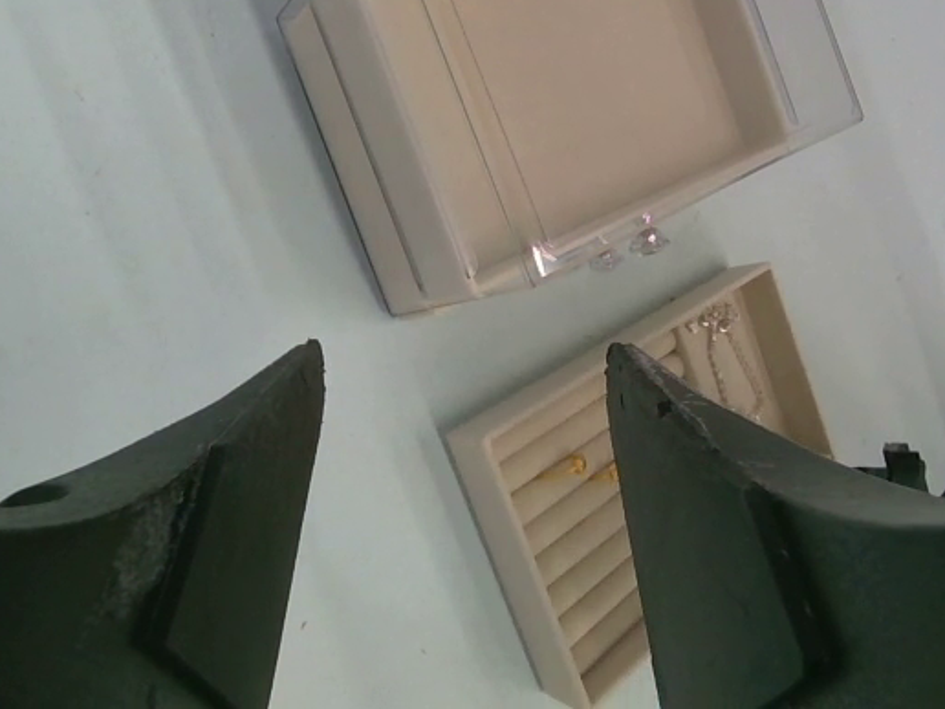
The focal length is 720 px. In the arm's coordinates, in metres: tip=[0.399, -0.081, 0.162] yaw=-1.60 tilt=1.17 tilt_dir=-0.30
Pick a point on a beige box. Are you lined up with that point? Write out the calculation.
Beige box: at (543, 57)
Where the gripper would land if it went straight down: (259, 391)
Error right in the image ≈ 0.107 m
Error up in the image ≈ 0.149 m
Image right, in the arm's axes = (cos(yaw), sin(yaw)) = (cos(-1.60), sin(-1.60)) = (-0.029, -1.000)
Image up, in the arm's axes = (-sin(yaw), cos(yaw)) = (1.000, -0.029)
Move = error right × image right + error up × image up = 0.107 × (-0.029, -1.000) + 0.149 × (1.000, -0.029) = (0.146, -0.111) m
New position = tip + move = (0.399, -0.081) + (0.146, -0.111) = (0.545, -0.192) m
Length of the move = √(0.146² + (-0.111)²) = 0.183 m
Lined up (within 0.02 m)? 0.183 ≥ 0.02, so no
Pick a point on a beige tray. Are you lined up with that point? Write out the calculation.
Beige tray: at (533, 457)
Where the gripper would land if it went straight down: (259, 391)
Error right in the image ≈ 0.123 m
Error up in the image ≈ -0.026 m
Image right, in the arm's axes = (cos(yaw), sin(yaw)) = (cos(-1.60), sin(-1.60)) = (-0.029, -1.000)
Image up, in the arm's axes = (-sin(yaw), cos(yaw)) = (1.000, -0.029)
Move = error right × image right + error up × image up = 0.123 × (-0.029, -1.000) + (-0.026) × (1.000, -0.029) = (-0.030, -0.122) m
New position = tip + move = (0.399, -0.081) + (-0.030, -0.122) = (0.369, -0.203) m
Length of the move = √((-0.030)² + (-0.122)²) = 0.126 m
Lined up (within 0.02 m)? 0.126 ≥ 0.02, so no
